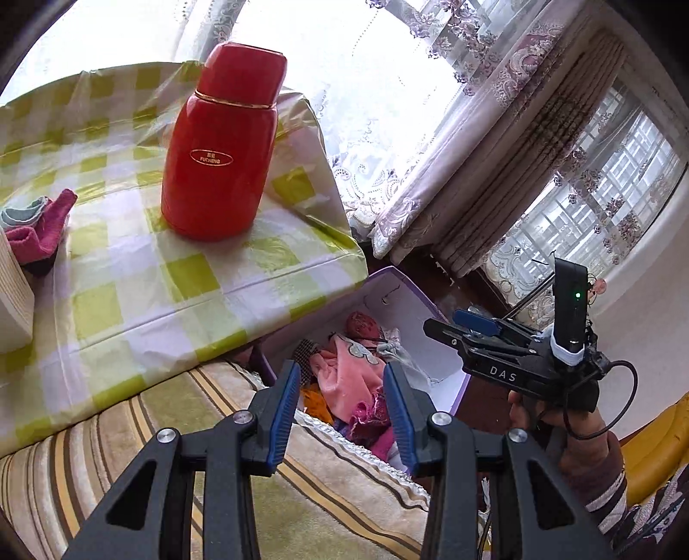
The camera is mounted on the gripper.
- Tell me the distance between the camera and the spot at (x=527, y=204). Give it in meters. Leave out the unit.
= 1.25
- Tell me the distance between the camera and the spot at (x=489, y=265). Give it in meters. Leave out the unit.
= 1.83
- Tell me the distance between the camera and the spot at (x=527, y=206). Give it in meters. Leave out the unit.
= 1.25
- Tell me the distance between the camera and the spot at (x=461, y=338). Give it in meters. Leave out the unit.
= 0.20
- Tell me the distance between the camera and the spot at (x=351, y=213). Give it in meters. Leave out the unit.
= 1.29
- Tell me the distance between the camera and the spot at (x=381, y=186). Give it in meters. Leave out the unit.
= 1.23
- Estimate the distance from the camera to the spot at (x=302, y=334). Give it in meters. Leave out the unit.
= 0.42
